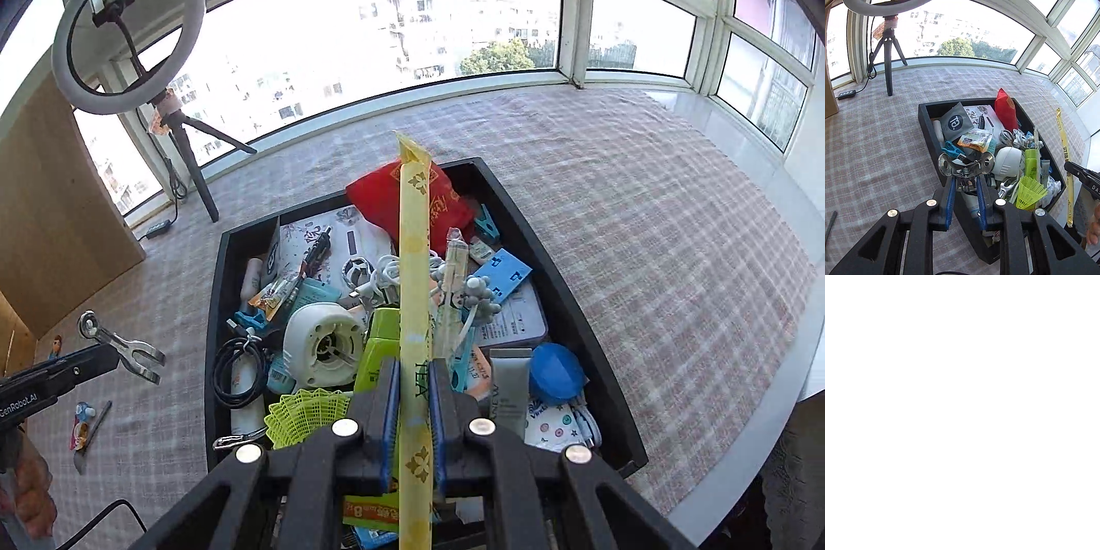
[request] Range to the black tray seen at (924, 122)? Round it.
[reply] Approximately 26 cm
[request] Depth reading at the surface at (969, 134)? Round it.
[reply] Approximately 27 cm
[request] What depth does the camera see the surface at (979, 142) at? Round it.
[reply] Approximately 25 cm
